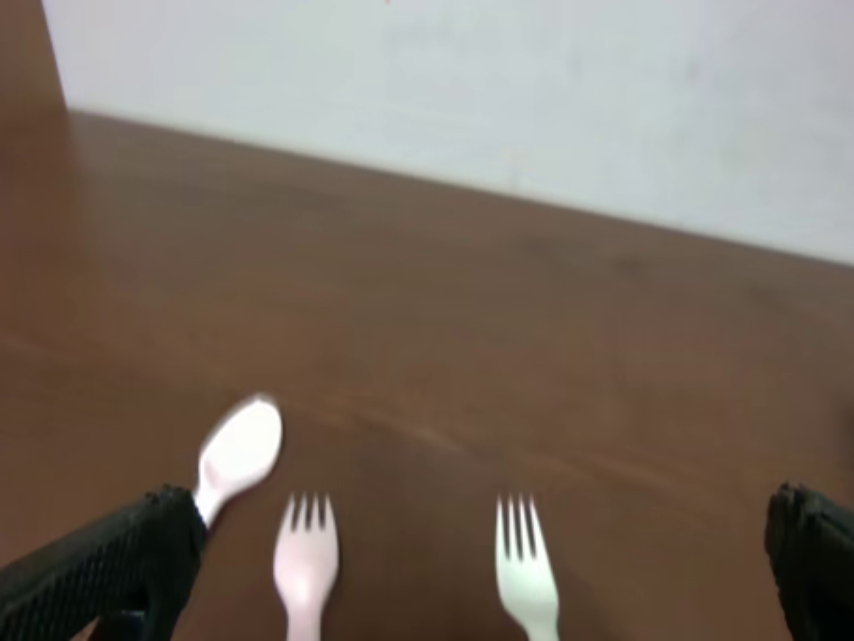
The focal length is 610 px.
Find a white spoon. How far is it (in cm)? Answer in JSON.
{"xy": [238, 454], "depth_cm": 29.4}
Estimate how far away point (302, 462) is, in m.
0.30
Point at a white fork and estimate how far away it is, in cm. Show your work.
Location: (521, 559)
Edge pixels: (497, 575), (549, 565)
Size in the image = sqrt((549 - 497)**2 + (575 - 565)**2) = 53 px
Physical size ~ 2.4 cm
Depth = focal length * physical size / size in the image = 610 * 2.4 / 53 = 27.6 cm
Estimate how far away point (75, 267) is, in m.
0.41
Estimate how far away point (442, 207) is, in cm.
56.7
